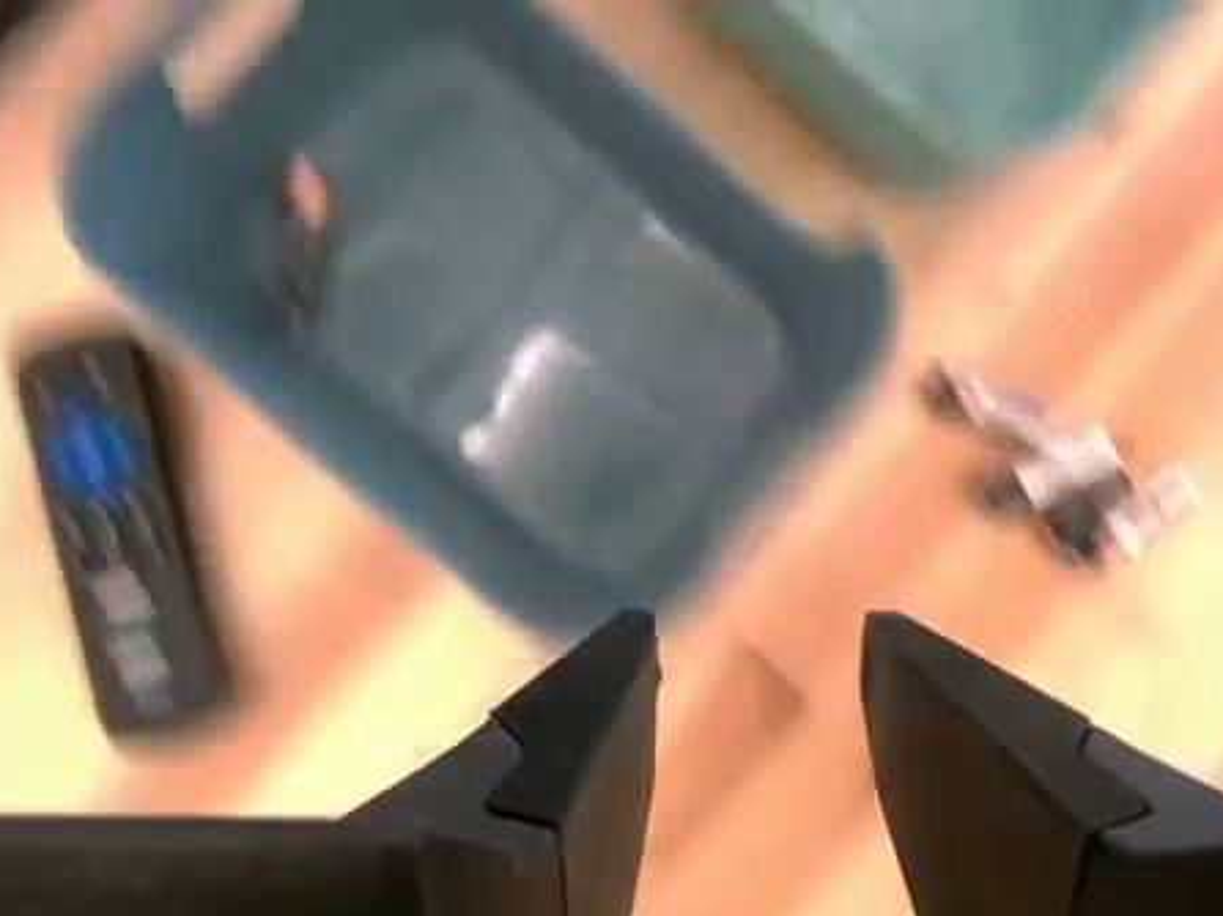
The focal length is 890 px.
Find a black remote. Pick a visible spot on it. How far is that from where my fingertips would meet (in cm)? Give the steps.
Where the fingertips would meet: pixel (767, 660), depth ~ 11.0 cm
Black remote: pixel (157, 662), depth ~ 28.3 cm
Forward = object depth - fingertip depth = 28.3 - 11.0 = 17.3 cm
Right of the fingertips ~ -17.9 cm
Down from the fingertips ~ 3.1 cm
Straight-line distance = sqrt(forward**2 + right**2 + down**2) = sqrt(17.3**2 + (-17.9)**2 + 3.1**2) = 25.1 cm
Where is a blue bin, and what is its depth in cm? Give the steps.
Location: (582, 346)
Edges: (253, 73), (757, 487)
Size in pixels = sqrt((757 - 253)**2 + (487 - 73)**2) = 652 px
Physical size ~ 20.6 cm
Depth = focal length * physical size / size in pixels = 890 * 20.6 / 652 = 28.1 cm
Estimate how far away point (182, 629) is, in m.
0.284
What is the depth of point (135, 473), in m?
0.281
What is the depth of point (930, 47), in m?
0.318
